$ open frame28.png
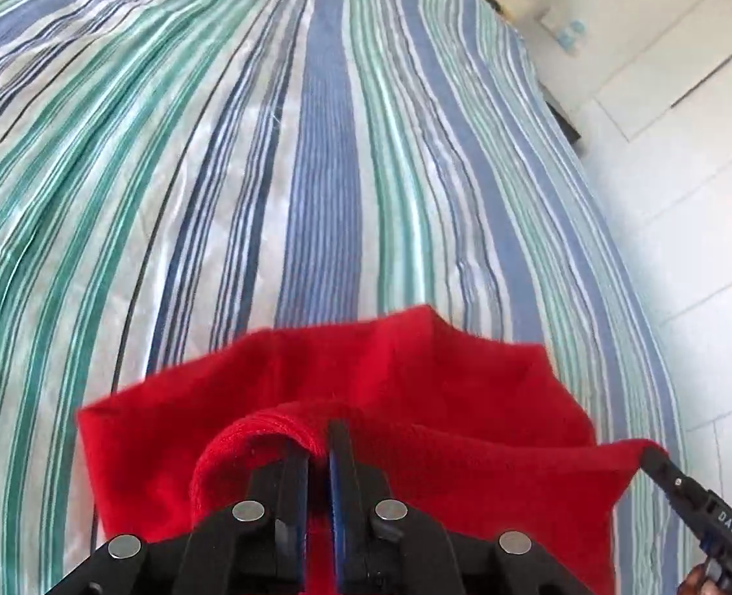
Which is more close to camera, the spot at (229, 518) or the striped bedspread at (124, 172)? The spot at (229, 518)
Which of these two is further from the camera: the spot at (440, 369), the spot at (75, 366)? The spot at (440, 369)
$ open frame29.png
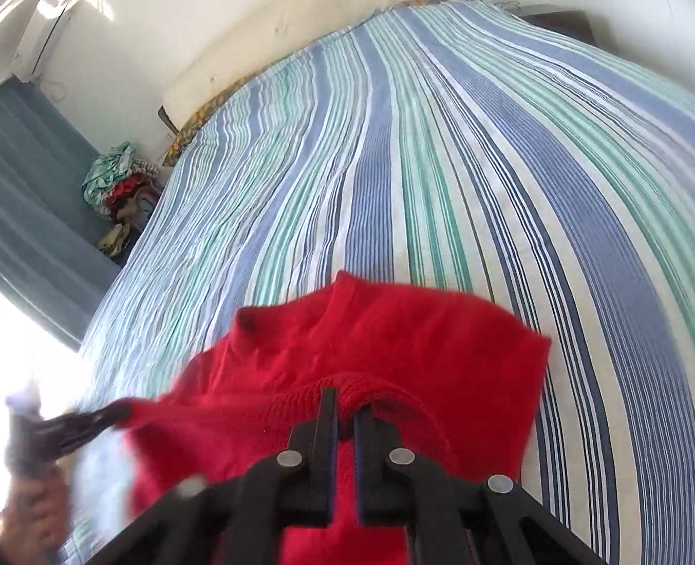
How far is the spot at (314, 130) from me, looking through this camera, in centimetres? About 77.4 cm
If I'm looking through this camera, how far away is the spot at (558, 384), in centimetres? About 15.2 cm
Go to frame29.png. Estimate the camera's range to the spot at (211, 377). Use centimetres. About 32.6 cm
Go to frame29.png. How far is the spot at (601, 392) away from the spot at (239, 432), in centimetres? About 23.3 cm
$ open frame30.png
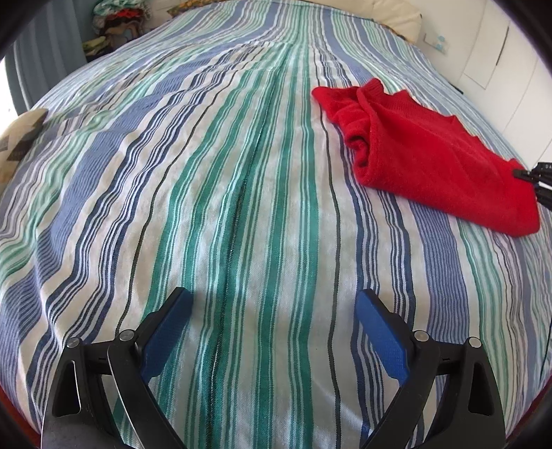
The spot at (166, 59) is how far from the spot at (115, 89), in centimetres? About 14.6 cm
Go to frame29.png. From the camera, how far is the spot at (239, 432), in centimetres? About 18.7 cm
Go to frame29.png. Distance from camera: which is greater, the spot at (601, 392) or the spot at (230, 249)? The spot at (230, 249)
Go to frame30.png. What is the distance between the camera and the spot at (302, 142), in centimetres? About 17.7 cm
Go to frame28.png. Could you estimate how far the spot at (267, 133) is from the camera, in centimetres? About 26.7 cm
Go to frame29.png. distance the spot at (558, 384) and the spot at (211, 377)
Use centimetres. About 33.5 cm
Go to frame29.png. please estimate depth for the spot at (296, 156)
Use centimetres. About 73.4 cm
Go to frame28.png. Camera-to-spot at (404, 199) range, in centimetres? About 31.5 cm
